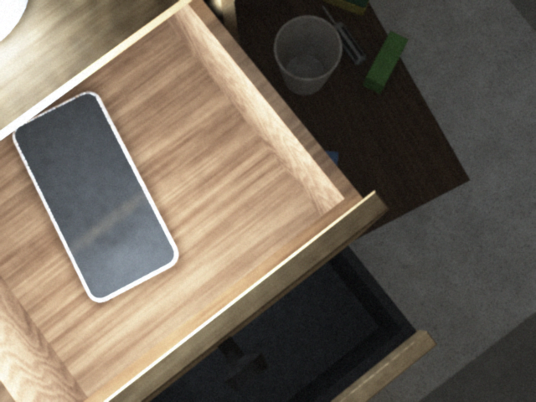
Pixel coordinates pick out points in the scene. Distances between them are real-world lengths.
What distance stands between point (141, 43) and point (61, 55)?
0.172 meters

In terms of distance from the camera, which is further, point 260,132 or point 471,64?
point 471,64

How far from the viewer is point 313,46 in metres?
1.016

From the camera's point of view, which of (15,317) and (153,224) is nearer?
(15,317)

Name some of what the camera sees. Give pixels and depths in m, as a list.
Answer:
- cup [306, 53]: 1.039 m
- phone [95, 197]: 0.510 m

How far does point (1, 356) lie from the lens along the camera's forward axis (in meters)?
0.407

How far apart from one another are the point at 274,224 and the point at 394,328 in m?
0.145

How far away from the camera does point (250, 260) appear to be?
1.675ft

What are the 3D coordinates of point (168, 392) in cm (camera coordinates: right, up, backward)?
(-9.0, -17.3, -65.3)

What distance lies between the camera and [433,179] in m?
1.019

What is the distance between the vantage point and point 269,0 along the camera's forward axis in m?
1.036

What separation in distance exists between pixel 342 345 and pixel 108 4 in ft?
1.304

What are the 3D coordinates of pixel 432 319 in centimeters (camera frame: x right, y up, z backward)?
(22.6, -16.2, -99.0)

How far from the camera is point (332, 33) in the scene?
95.2cm

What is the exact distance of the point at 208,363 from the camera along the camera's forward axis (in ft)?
2.155

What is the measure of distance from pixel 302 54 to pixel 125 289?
2.053 ft

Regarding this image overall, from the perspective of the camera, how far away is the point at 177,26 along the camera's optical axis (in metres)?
0.508

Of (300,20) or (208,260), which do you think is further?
(300,20)
